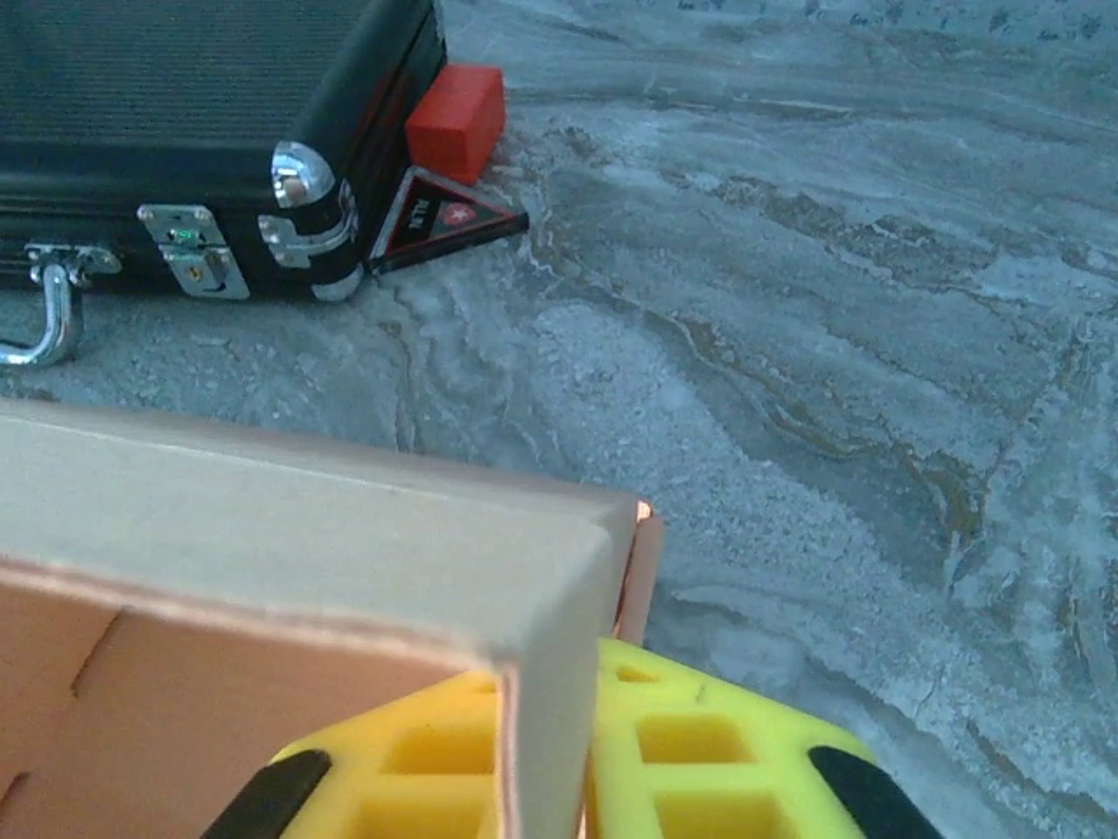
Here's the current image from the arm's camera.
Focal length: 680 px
Horizontally in the image, the black case at (200, 147) is, relative to the red block at (456, 123), to the left.
The black case at (200, 147) is offset from the triangular tag at (441, 217), in the camera's directions, by 2.7 inches to the left, 0.1 inches up and 2.7 inches back.
toward the black case at (200, 147), the camera-relative depth direction for the paper box at (222, 589): farther
The paper box at (222, 589) is the target; the vertical direction the black case at (200, 147) needs to travel in the image is down.
To bring the paper box at (222, 589) to the horizontal middle of the image, push it to the right.
